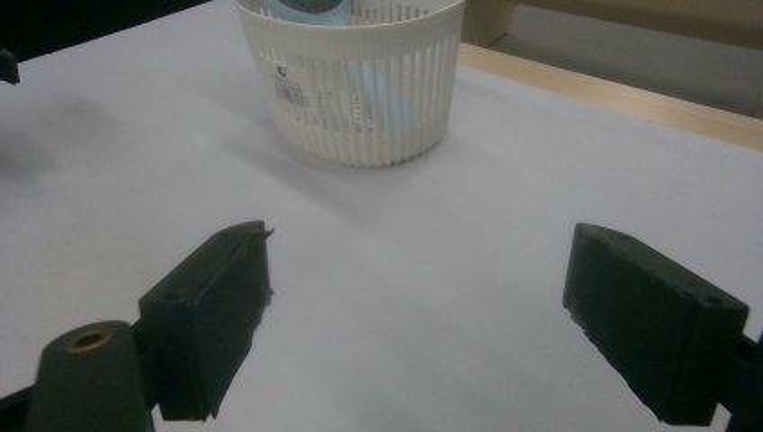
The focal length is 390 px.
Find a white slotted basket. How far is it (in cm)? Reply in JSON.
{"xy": [357, 76], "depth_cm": 23.0}
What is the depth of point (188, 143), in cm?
32.6
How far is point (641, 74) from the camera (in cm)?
176.6
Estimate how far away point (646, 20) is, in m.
1.358
